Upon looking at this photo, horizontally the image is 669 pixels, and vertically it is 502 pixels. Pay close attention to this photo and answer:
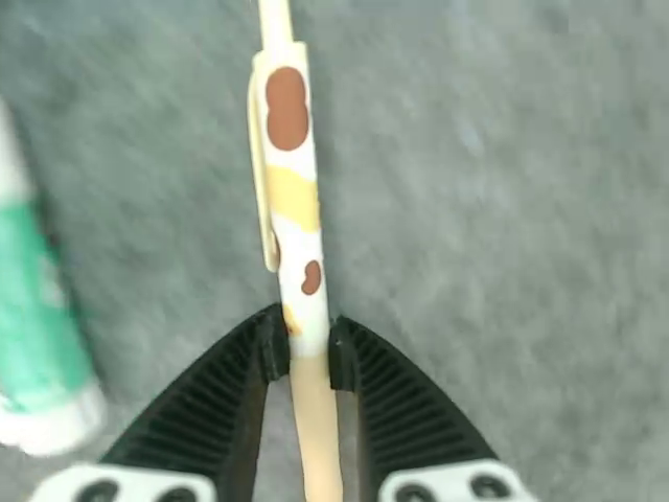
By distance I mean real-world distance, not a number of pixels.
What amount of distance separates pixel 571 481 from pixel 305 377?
0.295ft

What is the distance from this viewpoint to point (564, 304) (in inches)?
4.60

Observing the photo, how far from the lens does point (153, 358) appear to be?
11.7 cm

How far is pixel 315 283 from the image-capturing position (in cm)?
10.7

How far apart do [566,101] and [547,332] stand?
5.6 cm

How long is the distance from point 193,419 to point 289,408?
3.8cm

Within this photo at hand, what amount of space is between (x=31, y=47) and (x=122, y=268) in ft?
0.154

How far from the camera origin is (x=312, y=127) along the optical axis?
3.80 inches

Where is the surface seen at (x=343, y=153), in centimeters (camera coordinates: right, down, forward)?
(0.0, -2.1, 9.9)

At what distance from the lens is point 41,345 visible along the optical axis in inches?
4.08

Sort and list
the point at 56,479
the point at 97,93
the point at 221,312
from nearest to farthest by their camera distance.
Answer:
the point at 56,479 → the point at 97,93 → the point at 221,312

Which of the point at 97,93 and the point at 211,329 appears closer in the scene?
the point at 97,93

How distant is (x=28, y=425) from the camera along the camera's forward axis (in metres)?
0.105

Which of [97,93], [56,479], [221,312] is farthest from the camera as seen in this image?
[221,312]

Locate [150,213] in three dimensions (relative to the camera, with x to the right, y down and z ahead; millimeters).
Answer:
(-42, -8, 103)

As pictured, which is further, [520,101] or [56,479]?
[520,101]

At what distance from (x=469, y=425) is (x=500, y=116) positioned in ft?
0.203

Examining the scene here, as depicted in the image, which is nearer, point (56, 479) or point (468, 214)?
point (56, 479)

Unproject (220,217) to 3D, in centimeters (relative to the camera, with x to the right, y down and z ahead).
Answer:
(-2.7, -0.8, 10.4)

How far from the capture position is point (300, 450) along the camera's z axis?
0.424ft

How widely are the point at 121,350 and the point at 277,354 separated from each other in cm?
3.9

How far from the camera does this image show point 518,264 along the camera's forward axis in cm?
11.2

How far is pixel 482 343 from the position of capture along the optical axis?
12.0 centimetres
